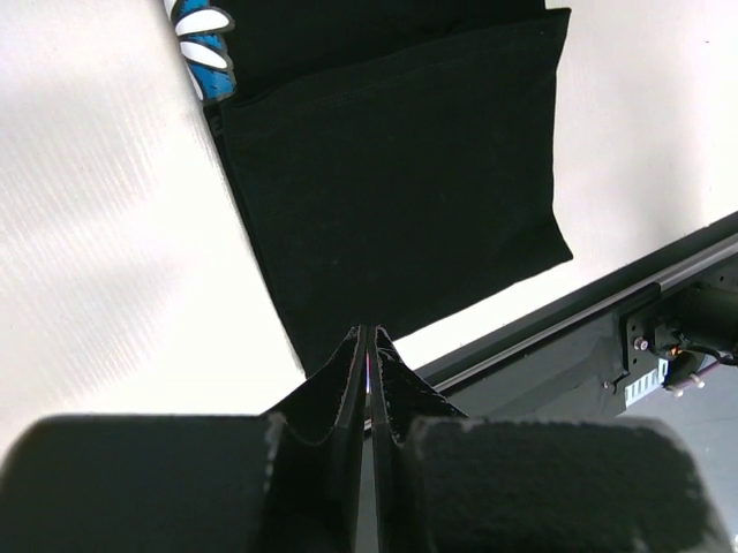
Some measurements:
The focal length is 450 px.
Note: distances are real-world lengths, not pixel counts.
how far between the spot at pixel (431, 398) and the spot at pixel (37, 287)
Best guess: 25.2 centimetres.
Estimate depth: the spot at pixel (480, 357).
The depth is 39.6 centimetres.
How far does the spot at pixel (431, 398) lie from the point of view of this shot?
8.7 centimetres.
In the actual world, the spot at pixel (502, 22) is how far from the spot at pixel (179, 224)?
25.3 centimetres or so.
